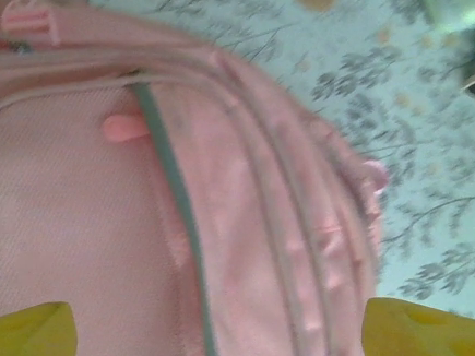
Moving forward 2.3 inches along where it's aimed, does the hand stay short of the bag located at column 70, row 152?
Yes
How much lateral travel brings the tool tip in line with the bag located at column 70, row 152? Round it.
Left 0.07 meters
